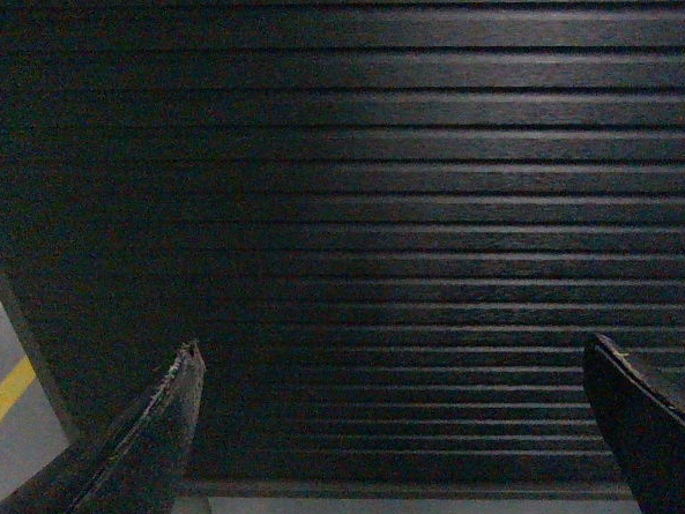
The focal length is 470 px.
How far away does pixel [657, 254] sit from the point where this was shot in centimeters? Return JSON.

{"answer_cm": 33.4}

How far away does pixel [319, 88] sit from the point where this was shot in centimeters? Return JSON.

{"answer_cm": 28.1}

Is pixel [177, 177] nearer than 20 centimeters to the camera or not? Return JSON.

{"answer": false}

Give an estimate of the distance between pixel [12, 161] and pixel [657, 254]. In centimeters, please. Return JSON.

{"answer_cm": 45.6}

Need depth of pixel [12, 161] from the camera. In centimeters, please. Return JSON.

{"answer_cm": 31.1}

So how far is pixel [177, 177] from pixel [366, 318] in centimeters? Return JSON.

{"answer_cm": 17.4}

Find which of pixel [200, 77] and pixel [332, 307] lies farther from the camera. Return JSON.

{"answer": "pixel [332, 307]"}

